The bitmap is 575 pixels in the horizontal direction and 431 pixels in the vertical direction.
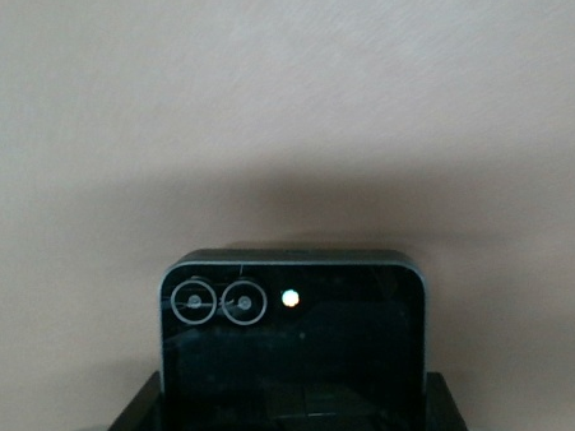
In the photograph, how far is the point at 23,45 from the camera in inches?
6.19

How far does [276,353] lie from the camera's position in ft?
0.421

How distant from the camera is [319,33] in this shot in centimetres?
14.6

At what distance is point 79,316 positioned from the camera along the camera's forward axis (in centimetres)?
17.4

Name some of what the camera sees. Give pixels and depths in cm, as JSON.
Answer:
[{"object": "small black flip phone", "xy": [293, 333], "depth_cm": 12.8}]

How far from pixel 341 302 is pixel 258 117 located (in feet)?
0.207

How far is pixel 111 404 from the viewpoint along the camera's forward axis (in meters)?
0.179

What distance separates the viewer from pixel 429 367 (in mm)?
162

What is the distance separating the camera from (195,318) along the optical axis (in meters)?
0.129

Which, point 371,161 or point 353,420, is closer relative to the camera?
point 353,420

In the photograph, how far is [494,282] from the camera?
15.4 cm

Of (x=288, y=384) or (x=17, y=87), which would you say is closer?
(x=288, y=384)

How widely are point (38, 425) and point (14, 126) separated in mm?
105

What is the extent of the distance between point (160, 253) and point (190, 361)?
46mm

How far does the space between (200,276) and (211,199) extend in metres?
0.038

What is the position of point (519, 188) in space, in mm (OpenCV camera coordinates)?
(72, -9, 148)

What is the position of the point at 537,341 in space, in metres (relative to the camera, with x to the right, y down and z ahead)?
(0.082, 0.041, 0.157)
